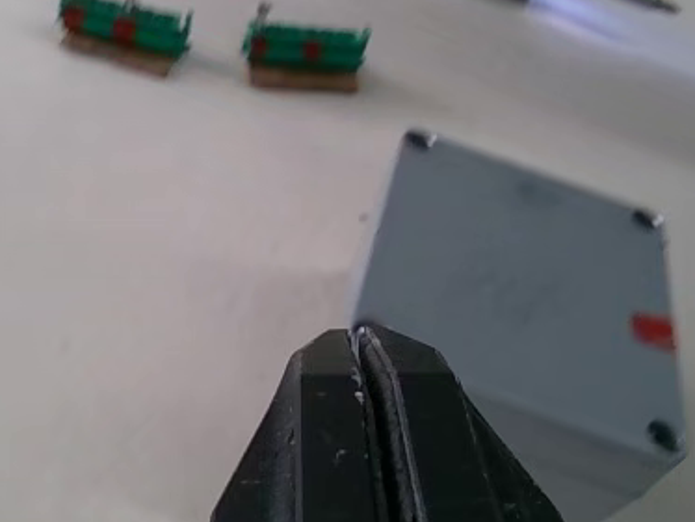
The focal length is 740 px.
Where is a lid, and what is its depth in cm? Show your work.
Pixel: (515, 287)
Opposite edges: (376, 239), (673, 347)
Size in pixels = √((673 − 376)² + (347 − 239)²) = 316 px
True size ≈ 7.1 cm
Depth = focal length × true size ÷ size in pixels = 740 × 7.1 ÷ 316 = 16.6 cm
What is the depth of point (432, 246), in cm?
16.9
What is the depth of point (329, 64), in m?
0.288
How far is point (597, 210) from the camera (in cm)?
19.0
